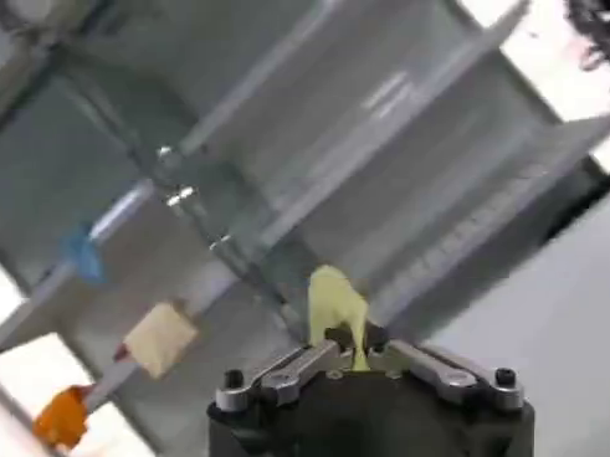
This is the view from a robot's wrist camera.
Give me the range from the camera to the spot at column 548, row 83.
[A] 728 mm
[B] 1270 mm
[B] 1270 mm
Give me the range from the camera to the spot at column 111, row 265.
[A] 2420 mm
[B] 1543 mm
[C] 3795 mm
[B] 1543 mm
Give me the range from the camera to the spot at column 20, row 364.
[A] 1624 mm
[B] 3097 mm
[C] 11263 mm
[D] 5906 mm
[A] 1624 mm
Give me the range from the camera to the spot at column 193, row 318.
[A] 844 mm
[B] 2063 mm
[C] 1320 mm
[C] 1320 mm
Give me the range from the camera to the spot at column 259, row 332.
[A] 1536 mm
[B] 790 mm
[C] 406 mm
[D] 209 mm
[A] 1536 mm
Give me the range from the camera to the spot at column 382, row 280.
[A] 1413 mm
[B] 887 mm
[A] 1413 mm
